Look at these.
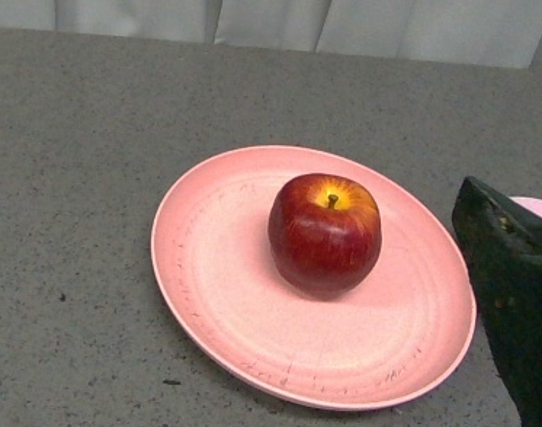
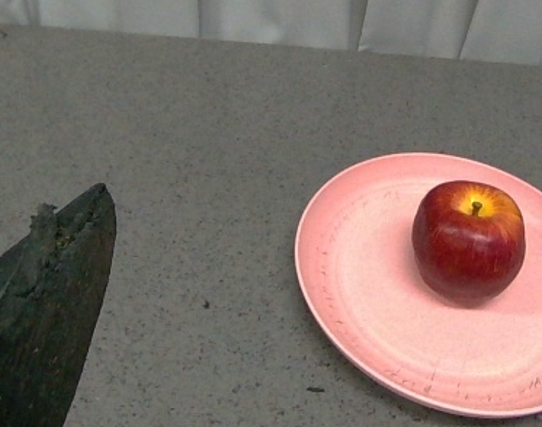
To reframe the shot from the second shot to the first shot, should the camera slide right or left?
Right.
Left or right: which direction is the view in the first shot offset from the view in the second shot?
Right.
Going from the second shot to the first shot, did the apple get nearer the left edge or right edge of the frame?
Left edge.
